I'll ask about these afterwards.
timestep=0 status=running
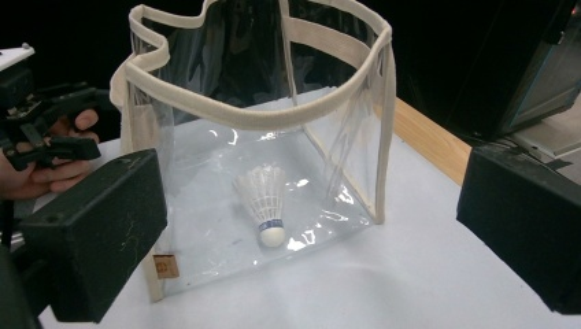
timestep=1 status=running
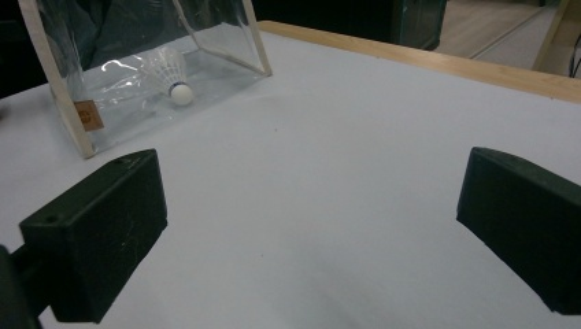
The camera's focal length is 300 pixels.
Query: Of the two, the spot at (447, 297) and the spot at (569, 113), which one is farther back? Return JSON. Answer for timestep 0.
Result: {"estimate": "spot at (569, 113)"}
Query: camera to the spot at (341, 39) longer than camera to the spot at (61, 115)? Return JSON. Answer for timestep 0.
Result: {"estimate": false}
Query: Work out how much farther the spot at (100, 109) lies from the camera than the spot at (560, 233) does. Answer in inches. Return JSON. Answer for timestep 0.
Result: {"estimate_in": 12.2}
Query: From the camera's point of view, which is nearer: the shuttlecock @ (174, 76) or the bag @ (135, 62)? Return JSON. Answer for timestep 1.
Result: {"estimate": "shuttlecock"}
